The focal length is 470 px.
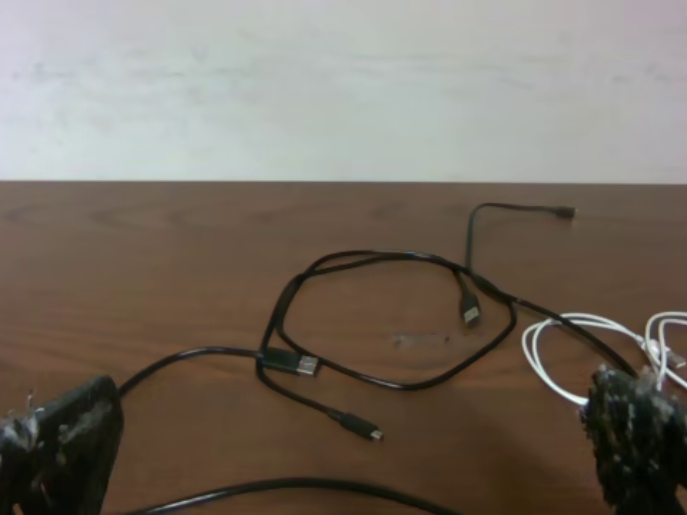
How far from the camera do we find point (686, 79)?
0.530 metres

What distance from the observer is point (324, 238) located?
1.620 ft

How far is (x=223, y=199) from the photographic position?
0.580 m

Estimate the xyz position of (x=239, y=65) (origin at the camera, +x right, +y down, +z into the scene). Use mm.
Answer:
(-122, -227, 545)

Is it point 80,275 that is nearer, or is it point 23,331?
point 23,331

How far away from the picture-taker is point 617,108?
55.0cm

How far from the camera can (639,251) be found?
0.458 metres

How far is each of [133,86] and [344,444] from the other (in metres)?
0.503

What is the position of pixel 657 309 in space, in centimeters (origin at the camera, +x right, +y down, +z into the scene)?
(26.0, 4.3, 38.1)

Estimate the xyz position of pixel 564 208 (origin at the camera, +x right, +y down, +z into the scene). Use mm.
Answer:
(256, -57, 534)

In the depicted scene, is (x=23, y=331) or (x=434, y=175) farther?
(x=434, y=175)

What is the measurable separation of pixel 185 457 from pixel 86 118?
495 mm

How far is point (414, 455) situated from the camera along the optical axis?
0.895ft

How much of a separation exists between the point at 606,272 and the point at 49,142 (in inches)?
26.92

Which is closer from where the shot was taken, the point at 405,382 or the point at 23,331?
the point at 405,382

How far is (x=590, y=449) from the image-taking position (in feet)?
0.890

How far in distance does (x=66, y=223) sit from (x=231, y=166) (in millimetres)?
206

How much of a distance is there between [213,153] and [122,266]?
0.702ft

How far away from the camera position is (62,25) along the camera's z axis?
21.08 inches

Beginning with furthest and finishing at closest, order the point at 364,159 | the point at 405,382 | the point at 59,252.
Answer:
1. the point at 364,159
2. the point at 59,252
3. the point at 405,382

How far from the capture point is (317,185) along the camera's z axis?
0.613m

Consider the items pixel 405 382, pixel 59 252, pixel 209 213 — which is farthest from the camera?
pixel 209 213

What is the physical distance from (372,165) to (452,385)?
1.166 feet
